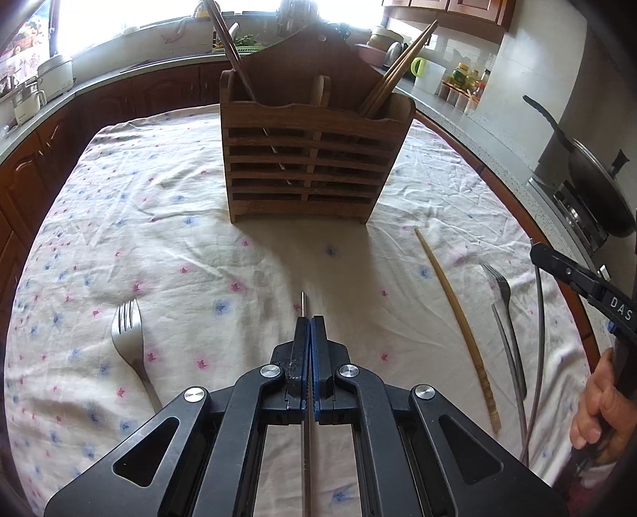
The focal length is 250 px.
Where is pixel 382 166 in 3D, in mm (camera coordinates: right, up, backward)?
(66, 82, -196)

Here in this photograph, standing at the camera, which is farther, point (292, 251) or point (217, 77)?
point (217, 77)

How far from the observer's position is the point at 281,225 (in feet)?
0.758

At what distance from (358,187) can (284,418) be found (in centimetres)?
19.9

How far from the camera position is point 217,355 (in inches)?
5.91

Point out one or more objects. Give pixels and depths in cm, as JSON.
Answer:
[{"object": "desk", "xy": [167, 222], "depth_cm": 21.1}, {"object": "thin metal chopstick", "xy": [303, 304], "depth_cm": 18.5}, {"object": "steel fork", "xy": [129, 338], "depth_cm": 13.1}, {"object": "bamboo chopstick", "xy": [454, 310], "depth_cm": 20.3}]

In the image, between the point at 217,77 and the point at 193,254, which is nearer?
the point at 193,254

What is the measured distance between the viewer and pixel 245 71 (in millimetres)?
154

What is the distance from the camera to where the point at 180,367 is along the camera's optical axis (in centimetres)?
13.9

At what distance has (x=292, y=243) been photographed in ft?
0.721

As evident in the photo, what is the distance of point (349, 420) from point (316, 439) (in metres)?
0.085

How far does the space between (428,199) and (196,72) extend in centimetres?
114.2

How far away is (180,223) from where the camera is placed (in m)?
0.214

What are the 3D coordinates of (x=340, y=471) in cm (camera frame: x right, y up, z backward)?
(2.2, -13.5, -11.4)

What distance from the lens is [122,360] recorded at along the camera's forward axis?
0.426 feet

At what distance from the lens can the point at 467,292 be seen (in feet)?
0.720

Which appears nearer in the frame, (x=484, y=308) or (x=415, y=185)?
(x=484, y=308)

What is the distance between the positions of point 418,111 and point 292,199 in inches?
26.24
